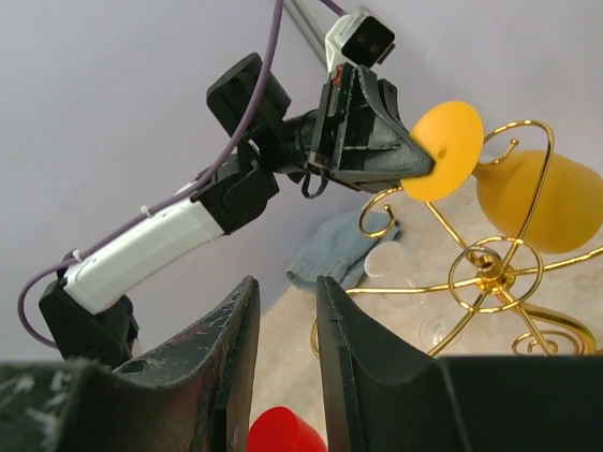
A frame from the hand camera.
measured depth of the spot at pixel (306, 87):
37.0 inches
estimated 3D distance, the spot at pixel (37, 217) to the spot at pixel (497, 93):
33.0 inches
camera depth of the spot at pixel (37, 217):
30.1 inches
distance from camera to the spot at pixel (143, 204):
33.1 inches
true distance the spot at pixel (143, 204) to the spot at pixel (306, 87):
17.1 inches
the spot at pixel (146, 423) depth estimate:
1.7 inches
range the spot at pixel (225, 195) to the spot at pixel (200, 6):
21.7 inches
